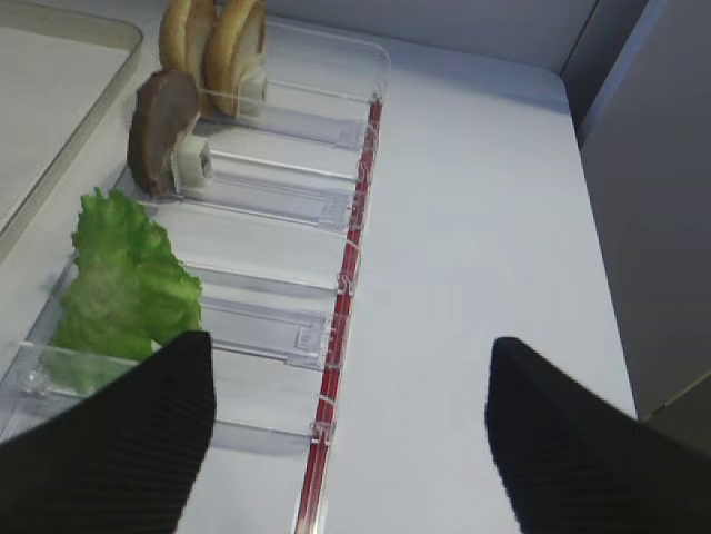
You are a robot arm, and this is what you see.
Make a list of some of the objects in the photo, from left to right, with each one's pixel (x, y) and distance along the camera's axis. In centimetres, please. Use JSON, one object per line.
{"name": "white tray", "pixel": [61, 70], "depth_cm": 49.2}
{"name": "green lettuce leaf", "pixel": [130, 294], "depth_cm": 29.5}

